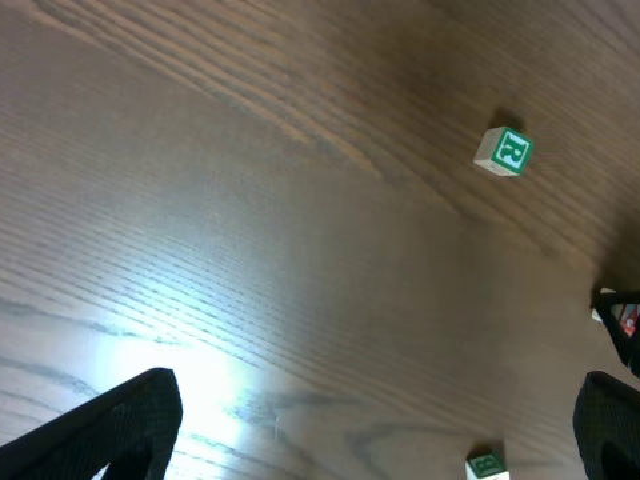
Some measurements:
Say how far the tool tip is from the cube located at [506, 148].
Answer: Distance is 28.6 centimeters.
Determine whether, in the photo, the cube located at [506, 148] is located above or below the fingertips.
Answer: In the photo, the cube located at [506, 148] is above the fingertips.
